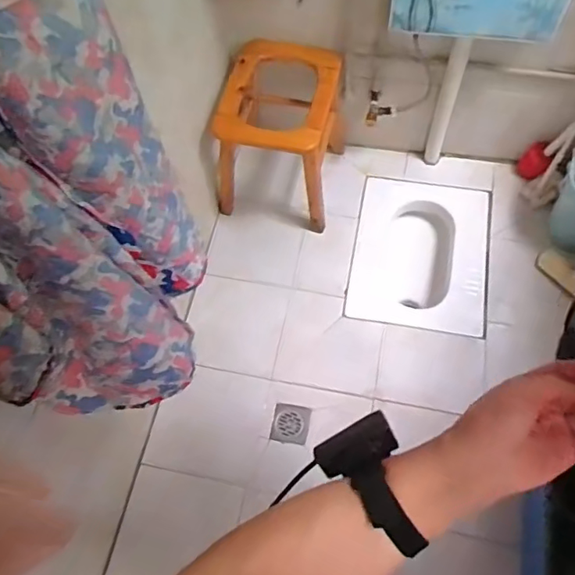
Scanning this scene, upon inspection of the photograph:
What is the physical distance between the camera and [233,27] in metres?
1.346

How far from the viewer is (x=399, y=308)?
1.625 meters

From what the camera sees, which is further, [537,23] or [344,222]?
[344,222]

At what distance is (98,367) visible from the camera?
0.766 m

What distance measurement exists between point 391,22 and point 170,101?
555 mm

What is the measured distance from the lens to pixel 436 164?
5.706ft

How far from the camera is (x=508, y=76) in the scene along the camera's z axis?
148.1 centimetres

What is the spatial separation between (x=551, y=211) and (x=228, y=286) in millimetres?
987

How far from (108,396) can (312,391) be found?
0.683 metres

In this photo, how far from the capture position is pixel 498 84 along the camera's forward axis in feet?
4.956

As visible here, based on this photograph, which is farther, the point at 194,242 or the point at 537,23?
the point at 537,23

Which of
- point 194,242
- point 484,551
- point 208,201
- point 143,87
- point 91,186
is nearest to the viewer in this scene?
point 91,186

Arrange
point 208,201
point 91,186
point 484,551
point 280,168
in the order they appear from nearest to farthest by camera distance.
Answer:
point 91,186, point 484,551, point 208,201, point 280,168

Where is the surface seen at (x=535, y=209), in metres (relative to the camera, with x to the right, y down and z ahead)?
(0.757, -0.237, 1.632)

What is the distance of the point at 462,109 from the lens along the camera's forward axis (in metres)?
1.581

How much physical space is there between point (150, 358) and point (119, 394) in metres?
0.072

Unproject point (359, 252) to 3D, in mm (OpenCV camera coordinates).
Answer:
(225, -108, 1667)

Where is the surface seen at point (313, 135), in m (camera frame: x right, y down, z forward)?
(0.065, -0.380, 1.337)

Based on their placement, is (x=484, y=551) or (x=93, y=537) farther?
(x=484, y=551)

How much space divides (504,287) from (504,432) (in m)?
1.241

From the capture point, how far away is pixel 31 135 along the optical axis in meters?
0.590

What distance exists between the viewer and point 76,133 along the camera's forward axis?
0.606m

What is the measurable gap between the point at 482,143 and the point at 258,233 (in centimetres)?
76.0
